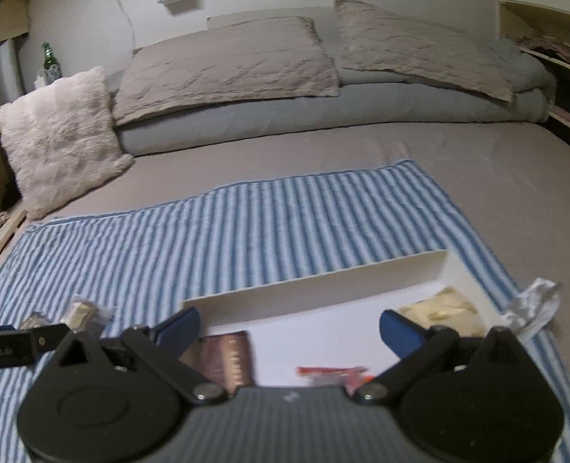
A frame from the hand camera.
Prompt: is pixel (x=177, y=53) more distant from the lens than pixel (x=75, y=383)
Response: Yes

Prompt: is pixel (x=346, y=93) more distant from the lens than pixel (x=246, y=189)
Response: Yes

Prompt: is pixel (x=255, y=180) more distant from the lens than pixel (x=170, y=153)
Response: No

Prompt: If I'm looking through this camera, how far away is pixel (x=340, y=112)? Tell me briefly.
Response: Pixel (x=340, y=112) lies at roughly 786mm from the camera.

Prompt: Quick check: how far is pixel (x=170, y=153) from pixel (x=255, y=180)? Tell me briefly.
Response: Going straight from pixel (x=170, y=153) to pixel (x=255, y=180) covers 379mm.

